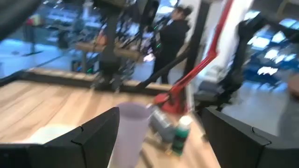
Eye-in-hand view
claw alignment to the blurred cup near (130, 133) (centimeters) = left: 4.9 / down: 12.5
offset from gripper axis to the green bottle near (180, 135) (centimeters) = right: 6.1 / down: 18.4
